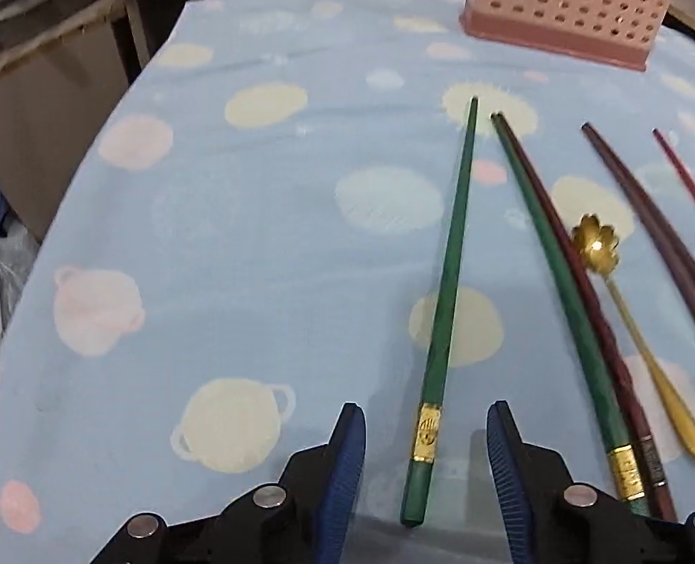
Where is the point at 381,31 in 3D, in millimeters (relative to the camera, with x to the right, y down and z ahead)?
(20, -207, 320)

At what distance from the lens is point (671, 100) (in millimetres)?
281

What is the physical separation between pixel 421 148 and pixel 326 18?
21.3cm

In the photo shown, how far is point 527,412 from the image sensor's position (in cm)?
13.7

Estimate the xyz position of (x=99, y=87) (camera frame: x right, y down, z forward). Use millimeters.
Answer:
(-413, -309, 577)

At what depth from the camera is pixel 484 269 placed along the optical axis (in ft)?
0.572

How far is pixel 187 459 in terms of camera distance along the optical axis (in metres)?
0.132

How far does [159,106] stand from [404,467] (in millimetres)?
258

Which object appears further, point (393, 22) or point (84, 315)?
point (393, 22)

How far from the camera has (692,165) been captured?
22.5 cm

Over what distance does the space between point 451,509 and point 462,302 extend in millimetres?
79

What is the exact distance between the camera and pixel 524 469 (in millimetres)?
84

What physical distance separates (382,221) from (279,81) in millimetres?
146

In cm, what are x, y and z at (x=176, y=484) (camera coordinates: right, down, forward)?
(-5.9, 6.5, 12.7)

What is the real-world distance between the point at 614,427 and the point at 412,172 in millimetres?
148

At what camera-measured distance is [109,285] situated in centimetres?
17.3

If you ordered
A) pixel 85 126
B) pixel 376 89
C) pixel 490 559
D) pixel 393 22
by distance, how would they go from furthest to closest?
pixel 85 126
pixel 393 22
pixel 376 89
pixel 490 559

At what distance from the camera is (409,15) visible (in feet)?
1.136

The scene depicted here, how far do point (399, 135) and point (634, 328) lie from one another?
15.5 centimetres

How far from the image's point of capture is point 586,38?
0.301 meters

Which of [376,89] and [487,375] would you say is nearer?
[487,375]

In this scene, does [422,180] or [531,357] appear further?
[422,180]

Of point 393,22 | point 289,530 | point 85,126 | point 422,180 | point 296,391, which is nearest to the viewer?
point 289,530
